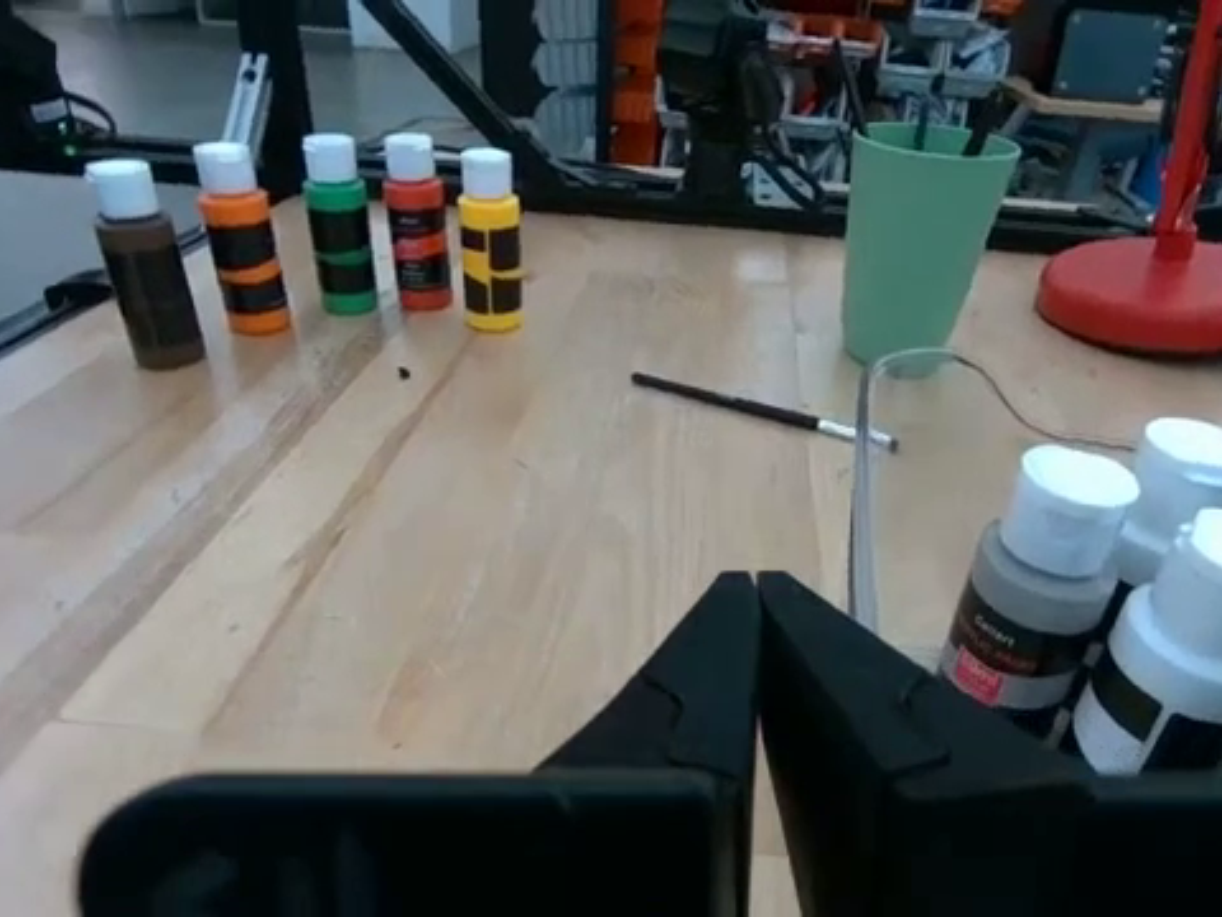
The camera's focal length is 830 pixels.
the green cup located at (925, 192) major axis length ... 0.122 m
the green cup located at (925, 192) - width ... 0.071 m
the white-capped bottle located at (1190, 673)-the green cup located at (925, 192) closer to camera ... The white-capped bottle
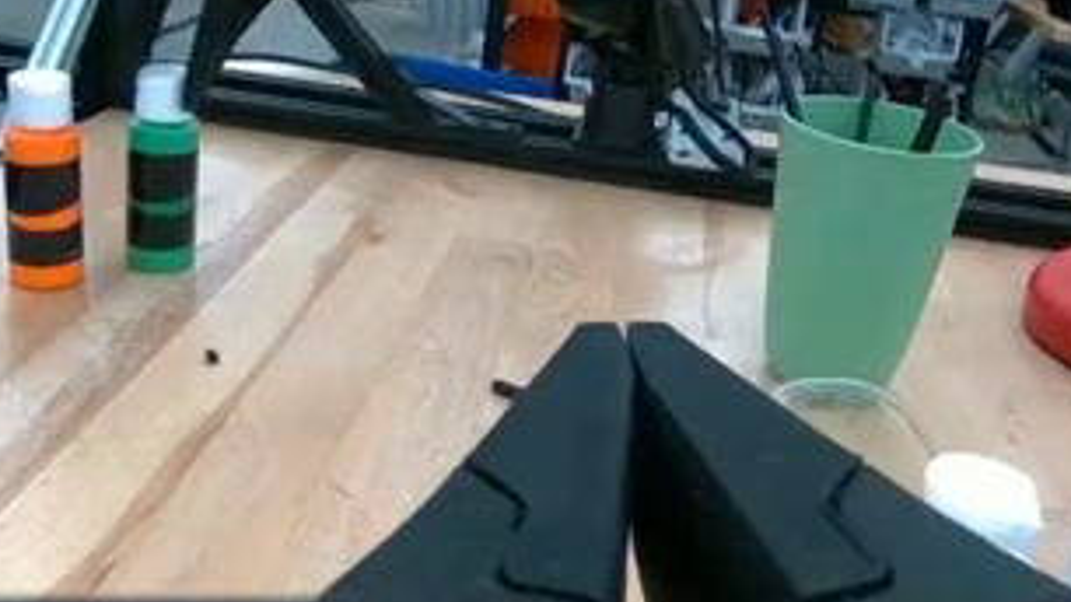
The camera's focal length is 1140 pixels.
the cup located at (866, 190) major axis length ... 0.127 m
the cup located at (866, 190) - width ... 0.072 m
